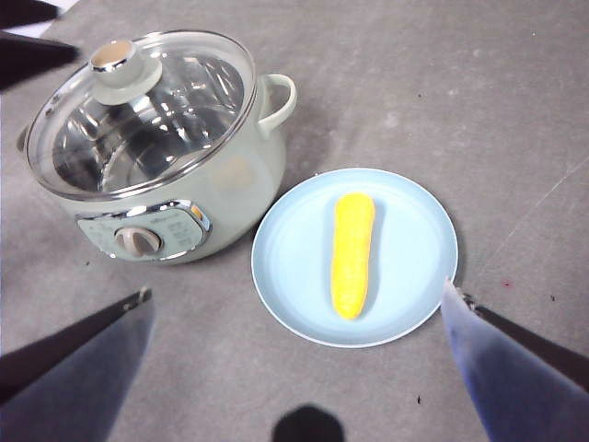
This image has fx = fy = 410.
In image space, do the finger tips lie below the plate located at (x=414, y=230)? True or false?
True.
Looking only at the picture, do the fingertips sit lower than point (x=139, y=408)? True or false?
False.
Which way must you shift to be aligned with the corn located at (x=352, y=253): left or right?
Right.
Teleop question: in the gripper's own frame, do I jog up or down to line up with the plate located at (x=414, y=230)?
Down.
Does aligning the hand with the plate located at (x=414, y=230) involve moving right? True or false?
True.
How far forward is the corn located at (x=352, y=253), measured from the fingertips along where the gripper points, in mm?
232 millimetres.
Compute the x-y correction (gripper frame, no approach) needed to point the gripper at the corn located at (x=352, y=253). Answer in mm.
Right 48 millimetres, down 96 millimetres.
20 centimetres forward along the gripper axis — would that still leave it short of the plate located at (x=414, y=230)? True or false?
True.
